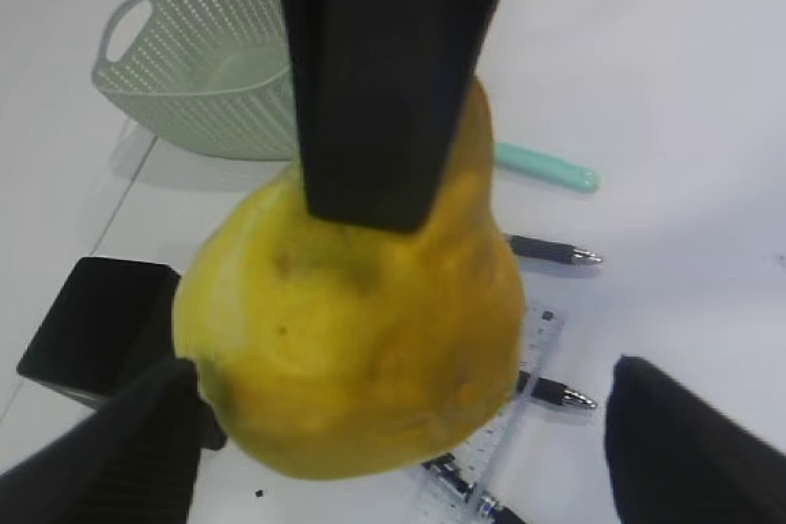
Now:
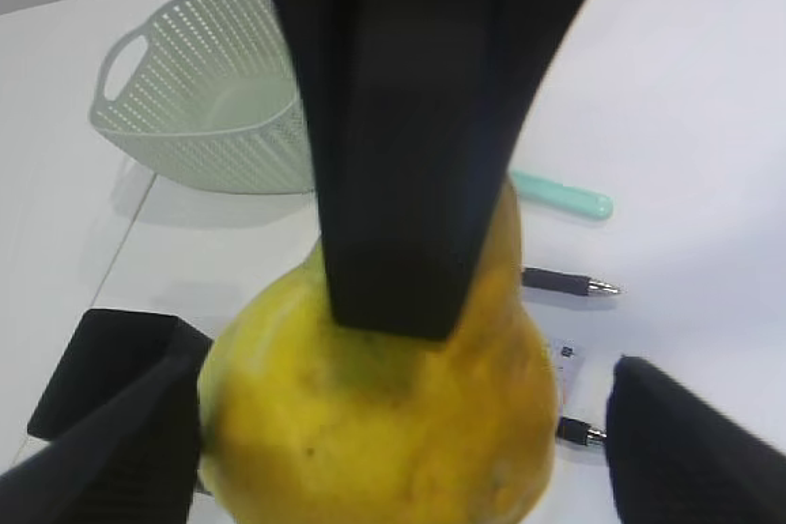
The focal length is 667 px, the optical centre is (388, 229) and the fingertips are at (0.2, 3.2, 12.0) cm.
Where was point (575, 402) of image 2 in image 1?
[554, 363]
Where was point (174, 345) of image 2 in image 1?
[164, 294]
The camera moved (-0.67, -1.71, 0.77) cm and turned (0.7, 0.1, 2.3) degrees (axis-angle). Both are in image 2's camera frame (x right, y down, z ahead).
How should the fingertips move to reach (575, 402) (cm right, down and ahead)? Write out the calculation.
Match in image 1: (554, 363)
Lens distortion: small
With the camera's turn undone = (554, 363) rotated by (-0.7, -0.1, -2.3) degrees = (559, 365)
Disparity in y = 365 - 402 = -37 px
Pixels from centre = 365 - 229 = 136 px
Depth = (focal length * move down - pixels from centre * move ahead) / disparity = (667 * (-1.71) - 136 * 0.77) / (-37) = (-1140.57 - 104.72) / (-37) = -1245.29 / (-37) = 33.7 cm
Right of the camera = (x - centre x) * depth / focal length = (575 - 388) * 33.7 / 667 = 9.4 cm
Down from the camera = (y - centre y) * depth / focal length = (402 - 229) * 33.7 / 667 = 8.7 cm
Offset = (right, down, depth) - fingertips = (9.4, 8.7, 33.7) - (0.2, 3.2, 12.0) = (9.2, 5.5, 21.7) cm
Is that point where the fingertips would close? no
